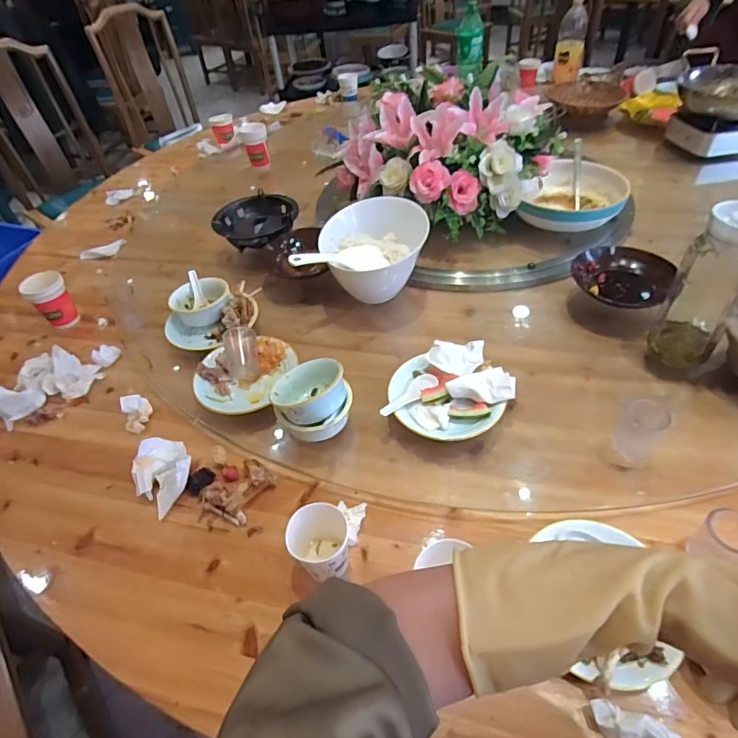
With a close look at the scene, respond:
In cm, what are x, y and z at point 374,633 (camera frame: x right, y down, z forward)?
(0.3, 14.1, 25.2)

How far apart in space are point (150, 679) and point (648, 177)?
61.51 inches

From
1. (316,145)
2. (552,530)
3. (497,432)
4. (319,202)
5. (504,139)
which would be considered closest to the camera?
(552,530)

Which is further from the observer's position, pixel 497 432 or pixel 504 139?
pixel 504 139

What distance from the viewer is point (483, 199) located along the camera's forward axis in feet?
3.283

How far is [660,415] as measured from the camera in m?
0.598

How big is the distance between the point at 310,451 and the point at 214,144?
4.480 feet

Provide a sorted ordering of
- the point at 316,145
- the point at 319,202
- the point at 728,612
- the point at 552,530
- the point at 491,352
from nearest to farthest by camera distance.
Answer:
the point at 728,612 < the point at 552,530 < the point at 491,352 < the point at 319,202 < the point at 316,145

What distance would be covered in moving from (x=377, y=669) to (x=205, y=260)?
108.3 centimetres

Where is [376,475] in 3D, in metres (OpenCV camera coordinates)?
(0.011, 0.152, 0.679)

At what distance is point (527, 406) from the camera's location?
73.1cm

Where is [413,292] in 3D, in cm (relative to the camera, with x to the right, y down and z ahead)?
(9.1, -15.6, 97.4)

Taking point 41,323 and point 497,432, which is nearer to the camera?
point 497,432

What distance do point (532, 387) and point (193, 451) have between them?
0.544 meters

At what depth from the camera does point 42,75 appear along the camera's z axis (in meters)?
2.038

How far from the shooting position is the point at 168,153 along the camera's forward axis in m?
1.678

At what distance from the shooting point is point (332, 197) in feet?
4.048

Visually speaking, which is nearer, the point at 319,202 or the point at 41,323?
the point at 41,323

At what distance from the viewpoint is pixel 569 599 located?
0.255 metres

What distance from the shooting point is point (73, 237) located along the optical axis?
1.245 meters

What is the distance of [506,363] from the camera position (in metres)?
0.827

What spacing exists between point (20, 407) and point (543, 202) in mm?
1159

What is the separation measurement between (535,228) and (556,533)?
2.354ft
